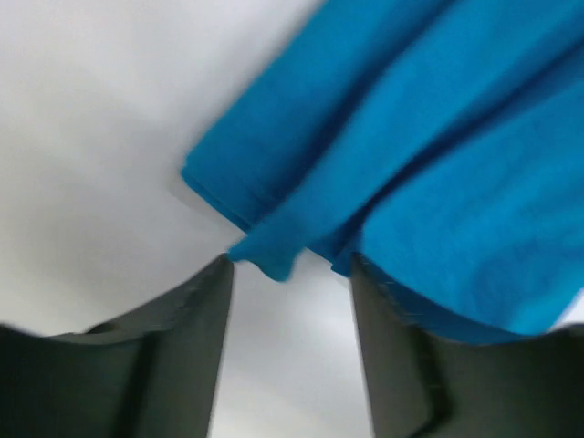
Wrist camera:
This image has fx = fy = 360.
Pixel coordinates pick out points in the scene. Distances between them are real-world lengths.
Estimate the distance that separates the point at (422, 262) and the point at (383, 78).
Approximately 86 mm.
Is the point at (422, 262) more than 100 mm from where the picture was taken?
Yes.
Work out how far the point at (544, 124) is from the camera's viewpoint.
Approximately 149 mm.
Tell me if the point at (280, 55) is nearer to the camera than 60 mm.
No.
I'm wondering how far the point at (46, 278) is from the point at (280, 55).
Approximately 157 mm.
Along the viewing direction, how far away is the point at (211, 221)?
Approximately 171 mm.
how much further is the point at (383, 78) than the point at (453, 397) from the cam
Approximately 76 mm.
